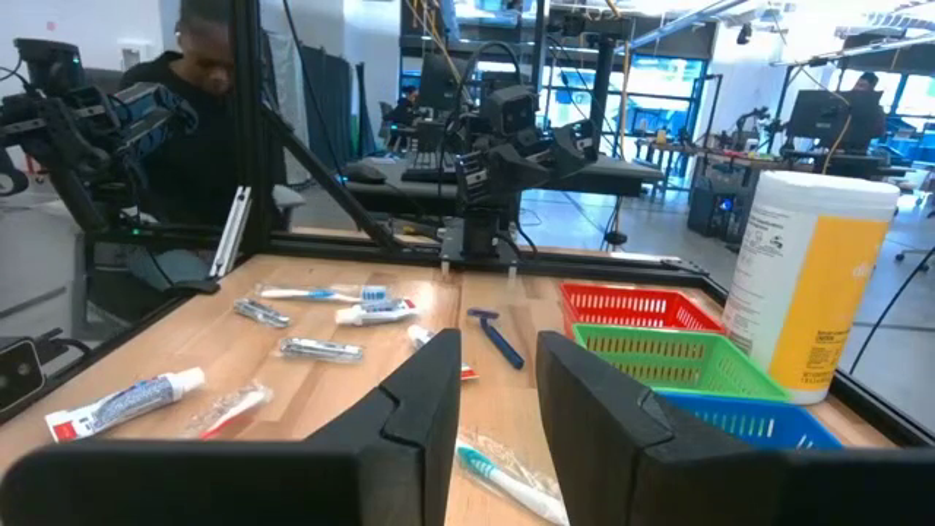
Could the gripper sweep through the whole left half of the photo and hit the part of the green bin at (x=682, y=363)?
No
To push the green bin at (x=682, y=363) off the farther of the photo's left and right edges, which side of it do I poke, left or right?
Right
